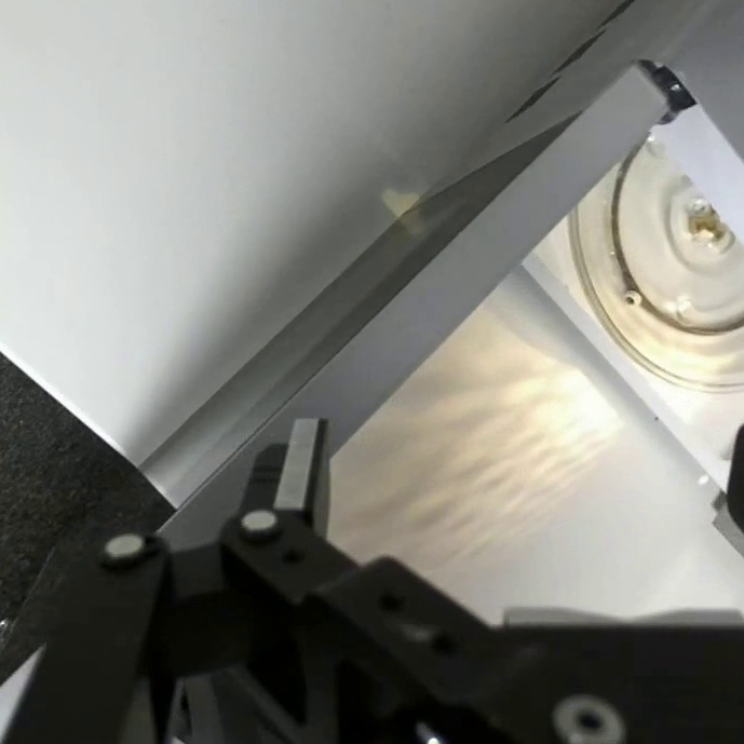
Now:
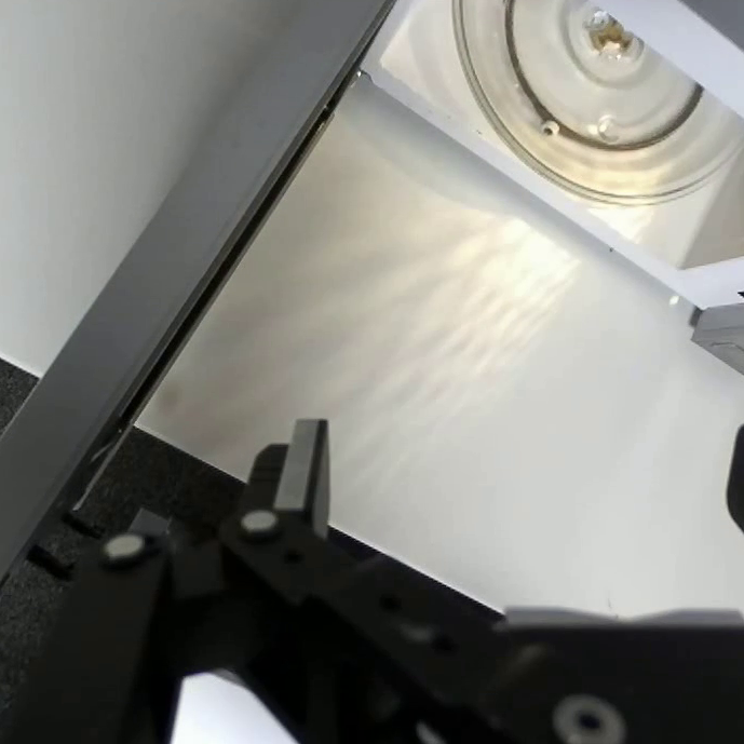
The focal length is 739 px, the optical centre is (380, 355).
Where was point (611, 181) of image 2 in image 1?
[676, 361]
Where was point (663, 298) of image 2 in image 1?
[693, 476]
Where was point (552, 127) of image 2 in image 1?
[634, 298]
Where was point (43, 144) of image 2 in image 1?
[153, 200]
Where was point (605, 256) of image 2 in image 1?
[649, 423]
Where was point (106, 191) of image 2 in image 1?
[201, 259]
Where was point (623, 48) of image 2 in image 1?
[716, 238]
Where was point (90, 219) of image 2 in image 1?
[178, 282]
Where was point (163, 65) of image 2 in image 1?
[285, 151]
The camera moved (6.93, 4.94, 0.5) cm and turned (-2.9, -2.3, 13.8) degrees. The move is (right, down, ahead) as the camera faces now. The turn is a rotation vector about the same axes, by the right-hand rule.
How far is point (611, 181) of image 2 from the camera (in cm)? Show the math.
Match in image 1: (676, 361)
Lens distortion: small
Corrected for the turn = (676, 361) rotated by (2.9, 2.3, -13.8) degrees = (700, 248)
Disparity in x = 700 - 611 = 89 px
Pixels from centre = 700 - 380 = 320 px
Depth = (focal length × move right - pixels from centre × move ahead) / disparity = (739 × 6.93 - 320 × 0.5) / 89 = (5121.27 - 160) / 89 = 4961.27 / 89 = 55.7 cm
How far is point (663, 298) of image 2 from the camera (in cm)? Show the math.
Match in image 1: (693, 476)
Lens distortion: small
Corrected for the turn = (693, 476) rotated by (2.9, 2.3, -13.8) degrees = (743, 358)
Disparity in x = 743 - 663 = 80 px
Pixels from centre = 743 - 380 = 363 px
Depth = (focal length × move right - pixels from centre × move ahead) / disparity = (739 × 6.93 - 363 × 0.5) / 80 = (5121.27 - 181.5) / 80 = 4939.77 / 80 = 61.7 cm
